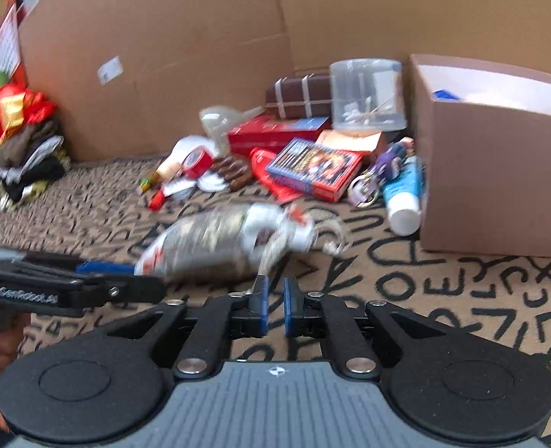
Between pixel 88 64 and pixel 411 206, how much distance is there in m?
0.719

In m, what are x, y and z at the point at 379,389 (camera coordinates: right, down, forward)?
(0.021, 0.034, 0.049)

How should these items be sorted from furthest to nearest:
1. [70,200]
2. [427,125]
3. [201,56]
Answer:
[70,200]
[201,56]
[427,125]

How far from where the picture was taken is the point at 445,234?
189mm

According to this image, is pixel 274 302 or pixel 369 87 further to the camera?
pixel 369 87

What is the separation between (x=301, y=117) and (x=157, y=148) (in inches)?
13.93

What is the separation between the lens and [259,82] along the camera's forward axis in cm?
42.9

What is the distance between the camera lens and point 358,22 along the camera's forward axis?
317 mm

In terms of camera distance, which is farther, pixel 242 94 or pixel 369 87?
pixel 242 94

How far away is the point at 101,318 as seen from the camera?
21.0 cm

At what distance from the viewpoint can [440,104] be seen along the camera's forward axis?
0.137m

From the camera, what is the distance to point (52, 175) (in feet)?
2.120

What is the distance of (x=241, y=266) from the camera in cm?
19.8

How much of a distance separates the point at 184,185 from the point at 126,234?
0.343 ft

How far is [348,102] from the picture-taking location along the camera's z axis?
312mm

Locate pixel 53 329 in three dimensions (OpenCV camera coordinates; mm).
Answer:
(-218, 106, 206)

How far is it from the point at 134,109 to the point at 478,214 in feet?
2.077

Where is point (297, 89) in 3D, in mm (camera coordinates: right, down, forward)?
(30, -189, 373)

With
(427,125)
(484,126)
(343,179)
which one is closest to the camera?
(484,126)

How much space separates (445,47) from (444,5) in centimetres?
6.4

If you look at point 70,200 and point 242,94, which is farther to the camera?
point 70,200

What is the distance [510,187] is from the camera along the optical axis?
14.4 cm

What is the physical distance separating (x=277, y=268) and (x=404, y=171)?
173mm
